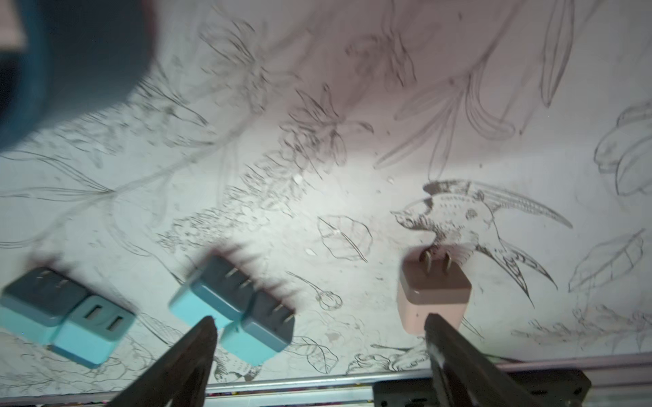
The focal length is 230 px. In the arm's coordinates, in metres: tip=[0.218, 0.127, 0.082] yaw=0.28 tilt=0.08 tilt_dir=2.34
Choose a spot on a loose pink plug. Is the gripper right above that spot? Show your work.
Loose pink plug: pixel (432, 300)
Where the gripper would land: (326, 231)
Offset right in the picture ≈ 0.072 m
Offset up in the picture ≈ -0.033 m
Picture right, in the arm's axes = (cos(yaw), sin(yaw)) = (cos(0.28), sin(0.28)) = (0.961, 0.276)
Picture up, in the arm's axes = (-sin(yaw), cos(yaw)) = (-0.276, 0.961)
Move = offset right · picture right + offset up · picture up = 0.072 · (0.961, 0.276) + (-0.033) · (-0.276, 0.961) = (0.078, -0.012) m
Goal = tip + move = (0.218, 0.127) + (0.078, -0.012) = (0.296, 0.115) m
Length of the move = √(0.078² + (-0.012)²) = 0.079 m
Lined up (within 0.02 m)? 0.079 ≥ 0.02, so no
